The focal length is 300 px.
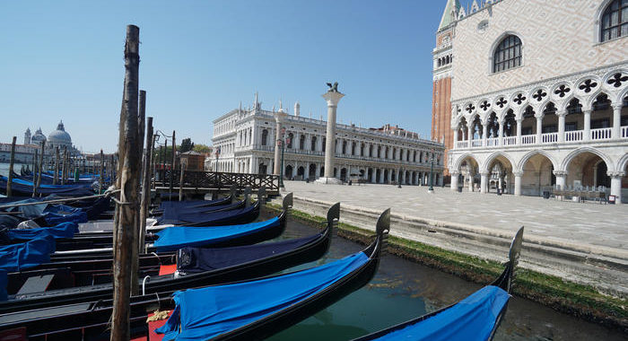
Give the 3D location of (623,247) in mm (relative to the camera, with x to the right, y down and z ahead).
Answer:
(4514, 1117, 4316)

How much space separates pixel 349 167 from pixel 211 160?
85.3 ft

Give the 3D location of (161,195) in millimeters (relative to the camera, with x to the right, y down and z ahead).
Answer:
(-7064, 1139, 13688)

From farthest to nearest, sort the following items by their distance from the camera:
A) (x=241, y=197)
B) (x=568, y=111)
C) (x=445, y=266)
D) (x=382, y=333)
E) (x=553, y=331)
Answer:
(x=568, y=111) > (x=241, y=197) > (x=445, y=266) > (x=553, y=331) > (x=382, y=333)

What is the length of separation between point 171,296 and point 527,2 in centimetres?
2289

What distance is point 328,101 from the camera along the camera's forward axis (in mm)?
21781

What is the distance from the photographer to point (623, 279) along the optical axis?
138 inches

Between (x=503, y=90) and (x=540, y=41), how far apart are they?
9.70 ft

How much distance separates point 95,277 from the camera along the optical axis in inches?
144

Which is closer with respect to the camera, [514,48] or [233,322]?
[233,322]

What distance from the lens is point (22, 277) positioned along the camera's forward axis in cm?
313

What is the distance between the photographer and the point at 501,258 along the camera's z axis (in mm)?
4684

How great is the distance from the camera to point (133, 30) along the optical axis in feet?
7.23

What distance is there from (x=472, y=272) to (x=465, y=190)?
70.5ft

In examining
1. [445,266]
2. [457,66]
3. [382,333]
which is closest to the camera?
[382,333]

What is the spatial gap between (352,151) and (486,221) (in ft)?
114

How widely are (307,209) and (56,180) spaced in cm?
1471

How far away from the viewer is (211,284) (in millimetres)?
3256

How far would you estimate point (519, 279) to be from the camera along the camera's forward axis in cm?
407

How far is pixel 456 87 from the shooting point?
21141 millimetres

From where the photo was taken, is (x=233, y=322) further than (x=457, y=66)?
No

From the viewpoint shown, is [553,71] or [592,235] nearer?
[592,235]

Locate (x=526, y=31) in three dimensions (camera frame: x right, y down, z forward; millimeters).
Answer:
(12360, -8075, 17266)
